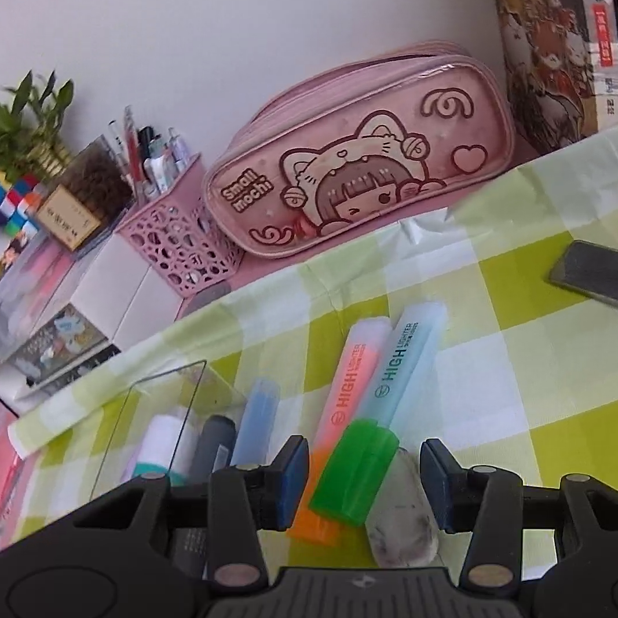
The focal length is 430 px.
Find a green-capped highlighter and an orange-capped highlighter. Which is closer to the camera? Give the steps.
Green-capped highlighter: at (358, 466), depth ≈ 16.4 cm
Orange-capped highlighter: at (367, 338), depth ≈ 21.7 cm
Depths: 16.4 < 21.7
Closer to the camera: green-capped highlighter
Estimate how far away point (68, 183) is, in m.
0.28
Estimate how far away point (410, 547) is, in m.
0.14
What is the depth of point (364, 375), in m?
0.20
